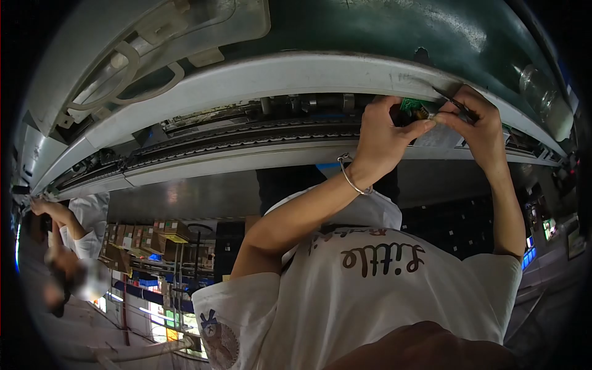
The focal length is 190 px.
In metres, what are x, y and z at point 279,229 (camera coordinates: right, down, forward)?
(-0.029, 0.049, 0.245)

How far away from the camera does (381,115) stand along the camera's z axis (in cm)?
18.0

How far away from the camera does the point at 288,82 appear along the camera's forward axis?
156mm

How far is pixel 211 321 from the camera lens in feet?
0.532

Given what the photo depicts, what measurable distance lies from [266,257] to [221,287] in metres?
0.080

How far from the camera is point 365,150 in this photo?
0.622ft

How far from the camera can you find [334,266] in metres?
0.198

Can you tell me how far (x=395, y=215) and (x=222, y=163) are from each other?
1.267 feet

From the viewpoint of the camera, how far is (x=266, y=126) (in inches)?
10.07

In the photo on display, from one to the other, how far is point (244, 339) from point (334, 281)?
0.114 m

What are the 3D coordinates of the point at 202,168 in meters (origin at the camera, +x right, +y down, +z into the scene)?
(-0.158, -0.039, 0.271)

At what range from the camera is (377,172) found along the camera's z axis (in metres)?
0.187

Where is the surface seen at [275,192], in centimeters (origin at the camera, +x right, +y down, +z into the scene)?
(-6.3, 0.0, 46.3)

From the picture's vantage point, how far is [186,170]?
27.0 centimetres

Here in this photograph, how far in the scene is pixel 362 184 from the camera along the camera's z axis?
197mm
